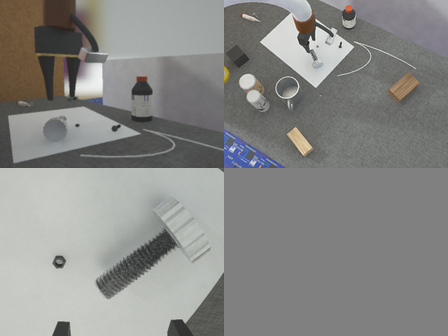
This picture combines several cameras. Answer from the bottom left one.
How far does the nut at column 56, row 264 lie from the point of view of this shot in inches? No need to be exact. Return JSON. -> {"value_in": 7}
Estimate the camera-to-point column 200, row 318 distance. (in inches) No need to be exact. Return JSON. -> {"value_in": 9}
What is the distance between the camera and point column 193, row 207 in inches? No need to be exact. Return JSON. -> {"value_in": 7}
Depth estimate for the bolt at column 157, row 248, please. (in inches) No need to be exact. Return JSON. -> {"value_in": 6}
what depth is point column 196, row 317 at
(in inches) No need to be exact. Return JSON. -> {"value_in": 9}
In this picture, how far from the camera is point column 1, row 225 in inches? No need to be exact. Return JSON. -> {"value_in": 6}
